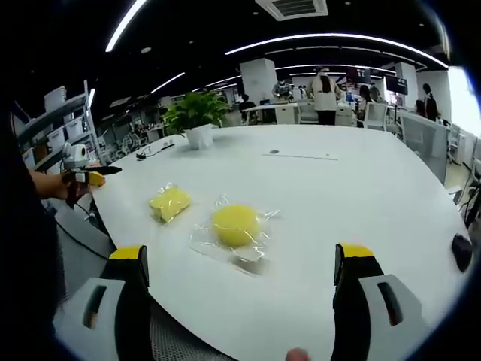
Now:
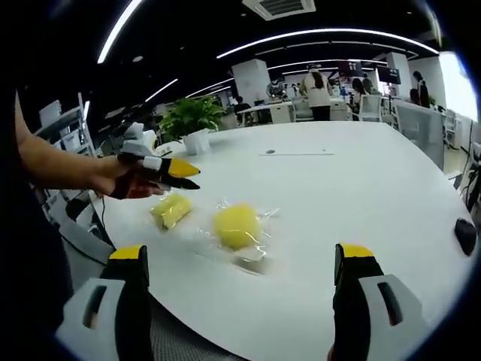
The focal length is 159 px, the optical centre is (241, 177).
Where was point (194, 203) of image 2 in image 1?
[193, 198]
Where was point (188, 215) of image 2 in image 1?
[186, 210]
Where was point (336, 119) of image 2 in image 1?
[340, 124]
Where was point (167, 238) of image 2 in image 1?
[164, 232]
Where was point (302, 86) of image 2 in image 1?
[309, 89]
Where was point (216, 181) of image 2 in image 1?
[218, 178]
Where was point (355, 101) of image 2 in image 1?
[361, 108]
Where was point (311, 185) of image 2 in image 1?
[313, 188]
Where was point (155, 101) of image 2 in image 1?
[161, 93]
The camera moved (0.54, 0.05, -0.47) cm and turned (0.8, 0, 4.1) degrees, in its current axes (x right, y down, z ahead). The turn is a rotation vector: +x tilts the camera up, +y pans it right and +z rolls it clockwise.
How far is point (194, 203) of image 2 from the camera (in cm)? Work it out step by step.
In image 1: (193, 198)
Lens distortion: small
Without the rotation = (193, 198) rotated by (-0.8, 0, -4.1) degrees = (195, 204)
Disparity in x = 195 - 194 = 1 px, too small to triangulate
Depth ≈ 42.6 cm
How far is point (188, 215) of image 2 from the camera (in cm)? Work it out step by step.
In image 1: (186, 210)
Lens distortion: small
Without the rotation = (186, 210) rotated by (-0.8, 0, -4.1) degrees = (188, 216)
Disparity in y = 216 - 215 = 1 px, too small to triangulate
Depth ≈ 38.1 cm
